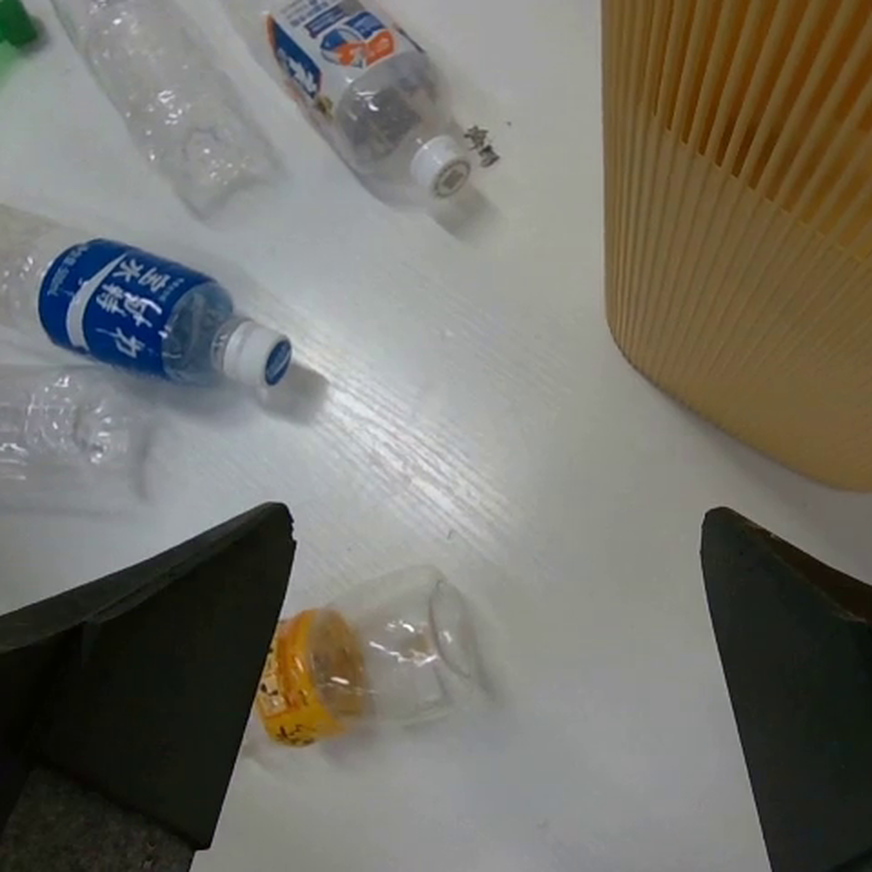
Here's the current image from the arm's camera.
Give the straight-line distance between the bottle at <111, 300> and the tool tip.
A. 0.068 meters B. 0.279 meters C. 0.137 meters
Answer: B. 0.279 meters
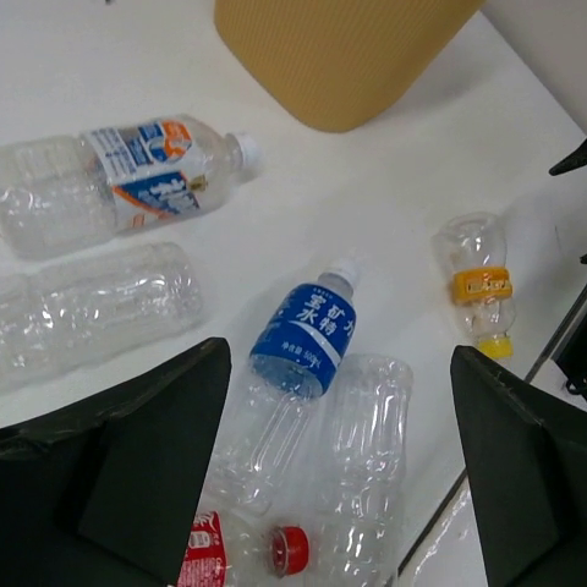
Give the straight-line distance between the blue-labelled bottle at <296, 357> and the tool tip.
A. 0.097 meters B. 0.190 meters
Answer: B. 0.190 meters
